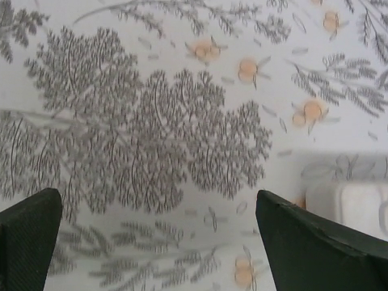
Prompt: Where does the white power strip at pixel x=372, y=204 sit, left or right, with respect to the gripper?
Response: Right

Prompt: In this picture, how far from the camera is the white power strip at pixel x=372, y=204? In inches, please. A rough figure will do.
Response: About 6 inches

